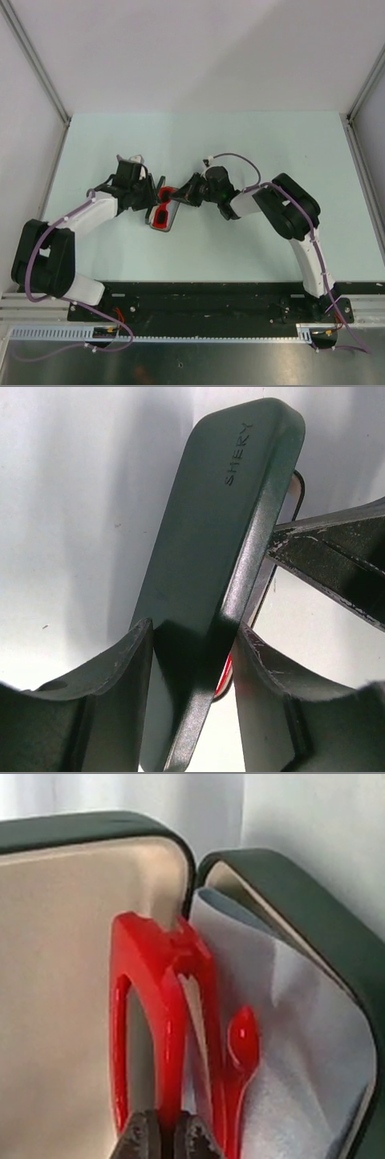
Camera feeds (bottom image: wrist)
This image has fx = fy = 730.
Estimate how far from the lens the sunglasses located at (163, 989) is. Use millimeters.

About 135 mm

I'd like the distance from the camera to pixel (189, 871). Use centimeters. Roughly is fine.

About 16 cm

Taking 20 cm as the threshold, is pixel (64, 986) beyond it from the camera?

No

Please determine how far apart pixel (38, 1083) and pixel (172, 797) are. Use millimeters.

About 82 mm

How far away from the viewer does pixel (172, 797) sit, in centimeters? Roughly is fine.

About 19 cm

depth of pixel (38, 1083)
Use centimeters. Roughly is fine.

About 17 cm

